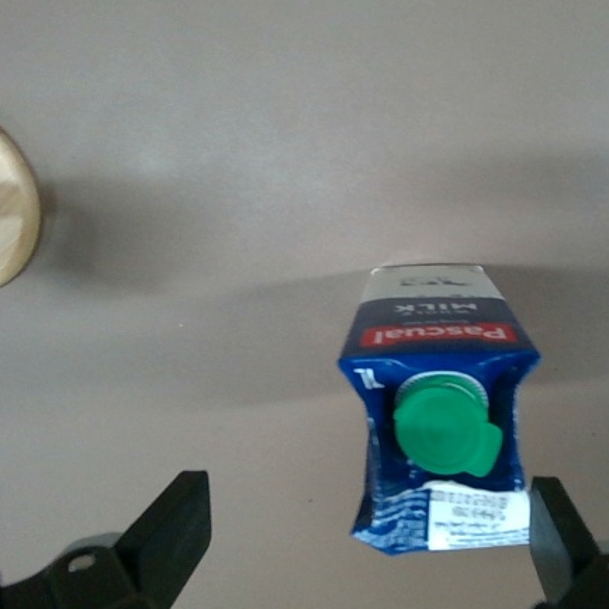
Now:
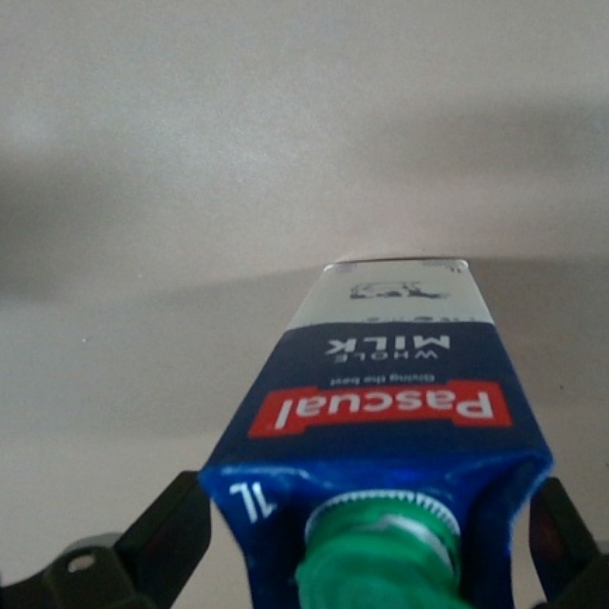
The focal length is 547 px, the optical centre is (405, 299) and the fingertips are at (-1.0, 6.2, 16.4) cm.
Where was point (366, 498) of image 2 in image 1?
[433, 375]
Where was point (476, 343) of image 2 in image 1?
[492, 307]
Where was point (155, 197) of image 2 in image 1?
[244, 214]
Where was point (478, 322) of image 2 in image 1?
[494, 298]
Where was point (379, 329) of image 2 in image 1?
[427, 300]
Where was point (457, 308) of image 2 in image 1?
[478, 291]
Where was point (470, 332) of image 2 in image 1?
[488, 302]
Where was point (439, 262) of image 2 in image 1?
[461, 266]
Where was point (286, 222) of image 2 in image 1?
[343, 235]
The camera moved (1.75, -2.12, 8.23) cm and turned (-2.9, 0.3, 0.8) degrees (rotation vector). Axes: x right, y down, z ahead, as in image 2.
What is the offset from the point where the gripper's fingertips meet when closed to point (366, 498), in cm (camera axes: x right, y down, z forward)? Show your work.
In image 1: (433, 375)
Lens distortion: small
With the camera's turn undone = (433, 375) rotated by (2.9, -0.3, -0.8) degrees = (431, 347)
Shift in y = 347 - 498 = -151 px
Pixels from centre = 347 - 299 = 48 px
Depth = (focal length * move down - pixels from centre * move ahead) / shift = (547 * (-2.12) - 48 * 8.23) / (-151) = (-1159.64 - 395.04) / (-151) = -1554.68 / (-151) = 10.3 cm
Right of the camera = (x - centre x) * depth / focal length = (366 - 405) * 10.3 / 547 = -0.7 cm
Down from the camera = (y - centre y) * depth / focal length = (498 - 299) * 10.3 / 547 = 3.7 cm
Offset = (right, down, depth) - fingertips = (-0.7, 3.7, 10.3) - (-1.0, 6.2, 16.4) = (0.3, -2.5, -6.1) cm
Between the fingers? no
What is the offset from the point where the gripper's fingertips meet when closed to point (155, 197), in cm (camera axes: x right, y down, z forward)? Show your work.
In image 1: (244, 214)
Lens distortion: small
With the camera's turn undone = (244, 214) rotated by (2.9, -0.3, -0.8) degrees = (238, 188)
Shift in x = 238 - 155 = 83 px
Pixels from centre = 238 - 405 = -167 px
Depth = (focal length * move right - pixels from centre * move ahead) / shift = (547 * 1.75 - (-167) * 8.23) / 83 = (957.25 - (-1374.41)) / 83 = 2331.66 / 83 = 28.1 cm
Right of the camera = (x - centre x) * depth / focal length = (155 - 405) * 28.1 / 547 = -12.8 cm
Down from the camera = (y - centre y) * depth / focal length = (197 - 299) * 28.1 / 547 = -5.2 cm
Offset = (right, down, depth) - fingertips = (-12.8, -5.2, 28.1) - (-1.0, 6.2, 16.4) = (-11.8, -11.4, 11.7) cm
Between the fingers? no
